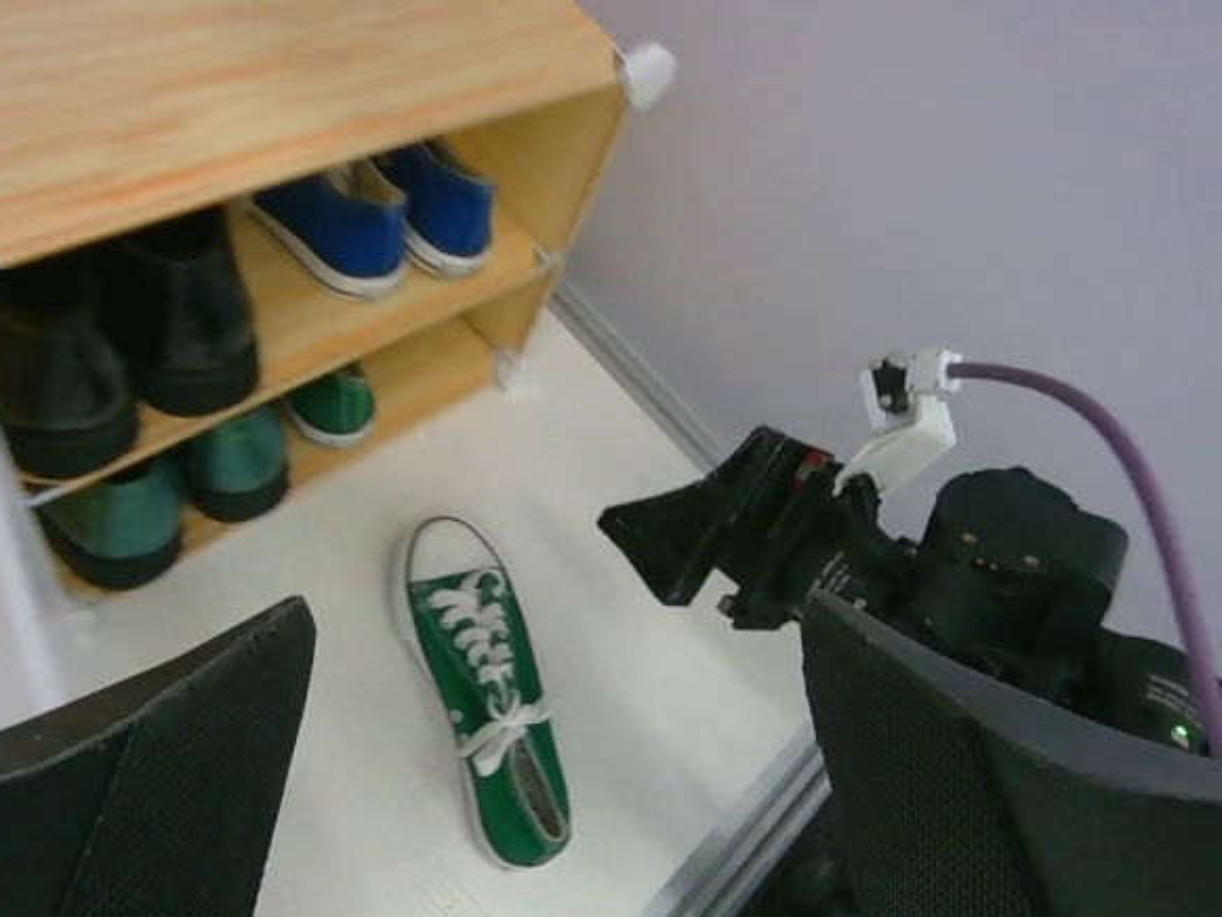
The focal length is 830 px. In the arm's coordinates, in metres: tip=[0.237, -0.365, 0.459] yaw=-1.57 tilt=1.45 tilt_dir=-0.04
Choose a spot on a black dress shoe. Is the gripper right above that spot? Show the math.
Black dress shoe: pixel (173, 293)
Where the gripper would land: (328, 905)
Error right in the image ≈ -0.134 m
Error up in the image ≈ 0.245 m
Image right, in the arm's axes = (cos(yaw), sin(yaw)) = (cos(-1.57), sin(-1.57)) = (0.001, -1.000)
Image up, in the arm's axes = (-sin(yaw), cos(yaw)) = (1.000, 0.001)
Move = error right × image right + error up × image up = -0.134 × (0.001, -1.000) + 0.245 × (1.000, 0.001) = (0.245, 0.134) m
Goal = tip + move = (0.237, -0.365) + (0.245, 0.134) = (0.482, -0.231) m
Distance to move = √(0.245² + 0.134²) = 0.279 m
Lined up (within 0.02 m)? 0.279 ≥ 0.02, so no
